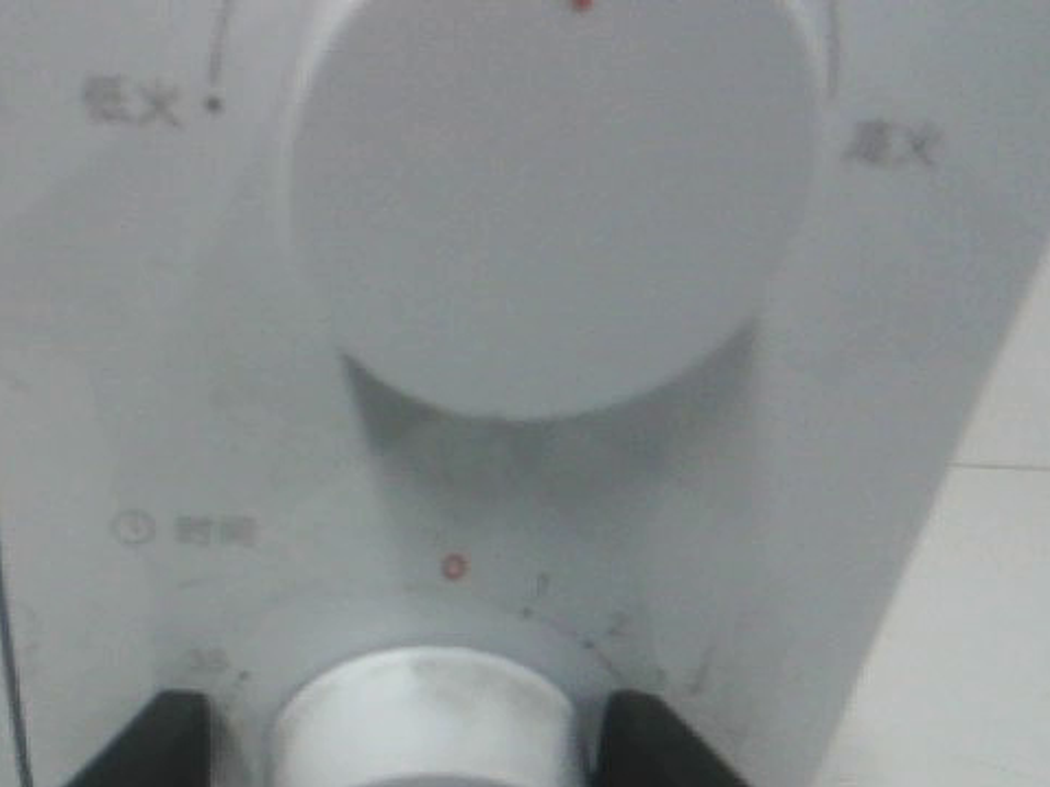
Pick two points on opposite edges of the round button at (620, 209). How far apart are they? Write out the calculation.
True size ~ 3.5 cm
Edge pixels: (286, 209), (801, 209)
Size in the image = 801 - 286 = 515 px
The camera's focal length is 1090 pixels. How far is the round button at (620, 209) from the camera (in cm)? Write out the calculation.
Depth = focal length * true size / size in the image = 1090 * 3.5 / 515 = 7.4 cm
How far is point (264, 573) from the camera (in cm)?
11.0
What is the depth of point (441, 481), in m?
0.105
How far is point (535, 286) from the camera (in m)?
0.078
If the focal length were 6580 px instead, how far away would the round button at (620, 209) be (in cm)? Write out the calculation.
Depth = focal length * true size / size in the image = 6580 * 3.5 / 515 = 44.7 cm
